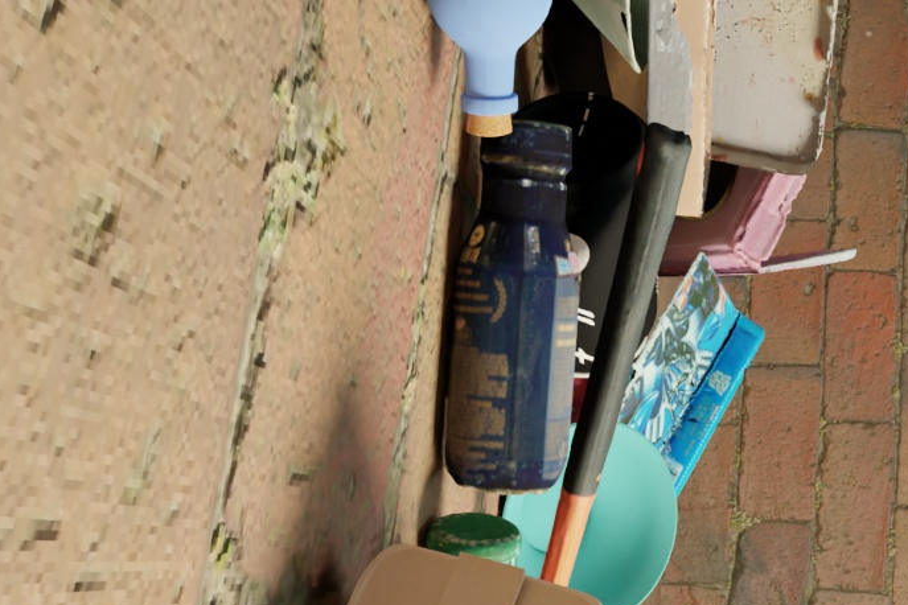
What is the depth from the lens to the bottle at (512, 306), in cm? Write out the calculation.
Opposite edges: (529, 121), (500, 493)
Actual span across the line of sight ≈ 16.3 cm
Span in pixels = √((529 − 500)² + (493 − 121)²) = 373 px
Focal length ≈ 1210 px
Depth = focal length × actual span / span in pixels = 1210 × 16.3 / 373 = 52.9 cm
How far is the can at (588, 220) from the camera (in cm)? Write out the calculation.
Opposite edges: (527, 105), (588, 374)
Actual span across the line of sight ≈ 14.4 cm
Span in pixels = √((588 − 527)² + (374 − 105)²) = 276 px
Depth = focal length × actual span / span in pixels = 1210 × 14.4 / 276 = 63.1 cm
